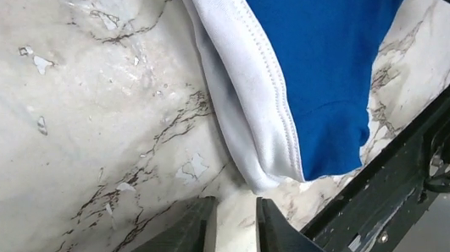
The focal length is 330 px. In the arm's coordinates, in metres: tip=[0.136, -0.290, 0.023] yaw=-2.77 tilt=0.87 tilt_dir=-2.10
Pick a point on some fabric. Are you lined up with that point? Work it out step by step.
Fabric: at (291, 29)
Going straight down, the gripper lands at: (218, 196)
Error right in the image ≈ 0.029 m
Error up in the image ≈ 0.074 m
Image right, in the arm's axes = (cos(yaw), sin(yaw)) = (cos(-2.77), sin(-2.77)) = (-0.932, -0.363)
Image up, in the arm's axes = (-sin(yaw), cos(yaw)) = (0.363, -0.932)
Move = error right × image right + error up × image up = 0.029 × (-0.932, -0.363) + 0.074 × (0.363, -0.932) = (0.000, -0.079) m
Goal = tip + move = (0.136, -0.290) + (0.000, -0.079) = (0.136, -0.369) m
Length of the move = √(0.000² + (-0.079)²) = 0.079 m
Lined up (within 0.02 m)? 0.079 ≥ 0.02, so no
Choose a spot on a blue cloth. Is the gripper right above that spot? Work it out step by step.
Blue cloth: at (325, 9)
Going straight down, the gripper lands at: (218, 196)
Error right in the image ≈ 0.050 m
Error up in the image ≈ 0.082 m
Image right, in the arm's axes = (cos(yaw), sin(yaw)) = (cos(-2.77), sin(-2.77)) = (-0.932, -0.363)
Image up, in the arm's axes = (-sin(yaw), cos(yaw)) = (0.363, -0.932)
Move = error right × image right + error up × image up = 0.050 × (-0.932, -0.363) + 0.082 × (0.363, -0.932) = (-0.017, -0.095) m
Goal = tip + move = (0.136, -0.290) + (-0.017, -0.095) = (0.119, -0.385) m
Length of the move = √((-0.017)² + (-0.095)²) = 0.097 m
Lined up (within 0.02 m)? 0.097 ≥ 0.02, so no
